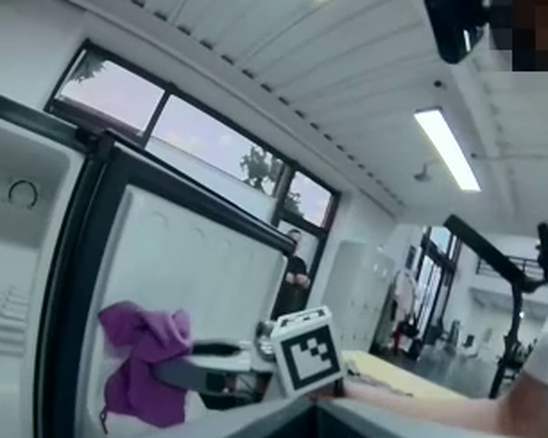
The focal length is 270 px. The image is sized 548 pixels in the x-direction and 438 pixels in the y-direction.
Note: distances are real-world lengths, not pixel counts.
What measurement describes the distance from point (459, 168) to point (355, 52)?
1178 mm

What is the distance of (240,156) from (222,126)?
1.168ft

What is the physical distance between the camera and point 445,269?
3.567 m

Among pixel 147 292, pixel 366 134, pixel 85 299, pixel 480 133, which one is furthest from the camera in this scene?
pixel 366 134

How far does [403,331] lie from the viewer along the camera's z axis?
345.0 centimetres

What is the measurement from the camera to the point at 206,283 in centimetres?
31.8

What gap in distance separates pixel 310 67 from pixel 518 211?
278.8 cm

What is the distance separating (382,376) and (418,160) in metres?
2.364

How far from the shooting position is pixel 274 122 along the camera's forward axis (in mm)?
2677

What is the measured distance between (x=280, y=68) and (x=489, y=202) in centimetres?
274.0

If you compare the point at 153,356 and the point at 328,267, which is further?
the point at 328,267

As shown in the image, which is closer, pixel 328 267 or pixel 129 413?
pixel 129 413

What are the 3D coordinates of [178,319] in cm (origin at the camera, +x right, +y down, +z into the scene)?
(-9.2, 9.2, 23.9)

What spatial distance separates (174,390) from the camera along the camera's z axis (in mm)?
236

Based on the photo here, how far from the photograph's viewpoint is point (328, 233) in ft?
11.607

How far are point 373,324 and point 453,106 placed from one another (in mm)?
2717

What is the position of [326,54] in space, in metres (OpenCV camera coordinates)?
(0.361, -1.232, 1.890)

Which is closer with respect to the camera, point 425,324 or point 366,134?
point 366,134

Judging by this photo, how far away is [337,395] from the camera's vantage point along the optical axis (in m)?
0.238

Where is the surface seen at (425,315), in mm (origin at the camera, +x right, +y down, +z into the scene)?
(2275, 1403, 3495)

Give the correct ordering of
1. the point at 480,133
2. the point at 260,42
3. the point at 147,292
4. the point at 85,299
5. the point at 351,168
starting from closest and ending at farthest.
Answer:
the point at 85,299
the point at 147,292
the point at 480,133
the point at 260,42
the point at 351,168

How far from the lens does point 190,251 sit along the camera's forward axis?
11.56 inches

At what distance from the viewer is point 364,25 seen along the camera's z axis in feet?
4.988
